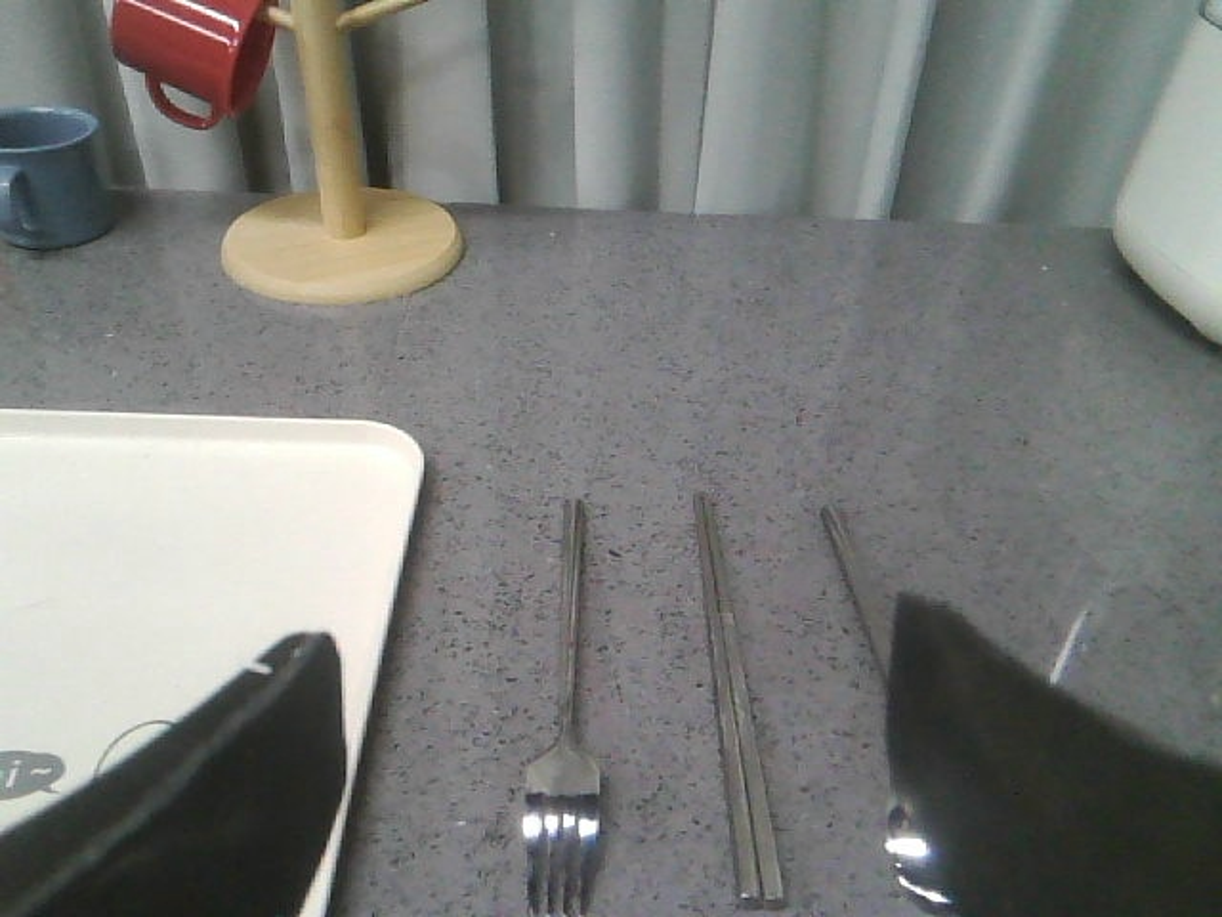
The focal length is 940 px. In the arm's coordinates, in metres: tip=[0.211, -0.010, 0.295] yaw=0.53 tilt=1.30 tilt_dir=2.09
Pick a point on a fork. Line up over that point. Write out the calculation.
Fork: at (562, 778)
Where the gripper would land: below the picture
Gap right in the picture ~ -0.018 m
Gap up in the picture ~ 0.104 m
Picture right, in the arm's axes = (cos(yaw), sin(yaw)) = (cos(0.53), sin(0.53)) = (0.863, 0.506)
Picture up, in the arm's axes = (-sin(yaw), cos(yaw)) = (-0.506, 0.863)
Move = gap right * picture right + gap up * picture up = -0.018 * (0.863, 0.506) + 0.104 * (-0.506, 0.863) = (-0.068, 0.081) m
New position = tip + move = (0.211, -0.010) + (-0.068, 0.081) = (0.143, 0.071) m
Length of the move = sqrt((-0.068)**2 + 0.081**2) = 0.106 m
Lined up before the move (within 0.02 m)? 0.106 >= 0.02, so no
